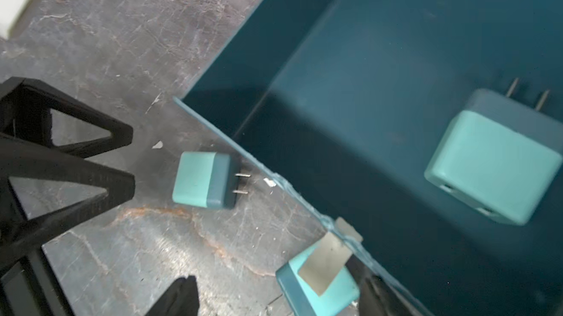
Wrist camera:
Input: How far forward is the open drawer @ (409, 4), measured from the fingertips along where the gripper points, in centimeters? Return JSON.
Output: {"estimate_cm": 12.9}
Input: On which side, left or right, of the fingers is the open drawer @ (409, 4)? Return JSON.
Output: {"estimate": "right"}
